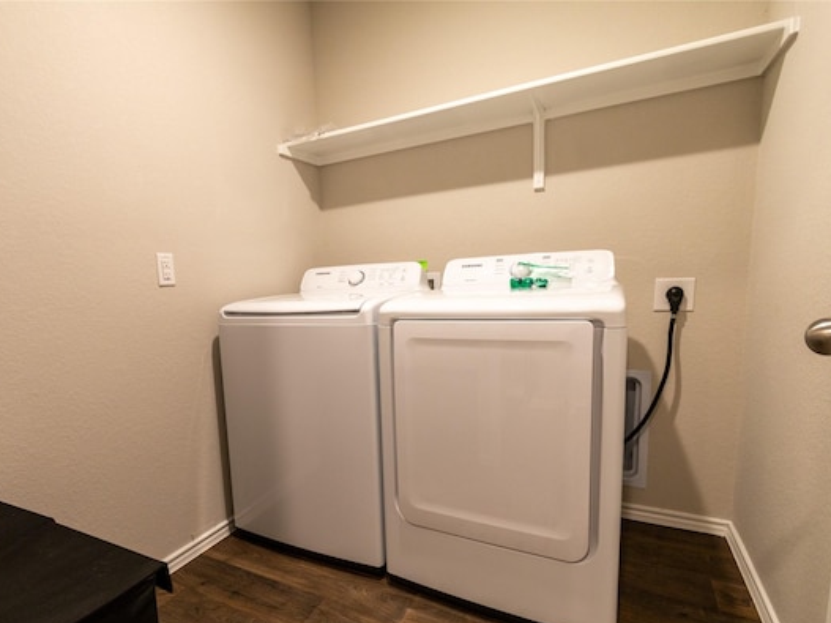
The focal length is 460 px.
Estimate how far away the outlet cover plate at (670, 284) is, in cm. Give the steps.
Edge pixels: (652, 294), (695, 294)
Real span ≈ 15.0 cm
Span in pixels = 695 - 652 = 43 px
Distance = focal length × real span / span in pixels = 460 × 15.0 / 43 = 160.5 cm
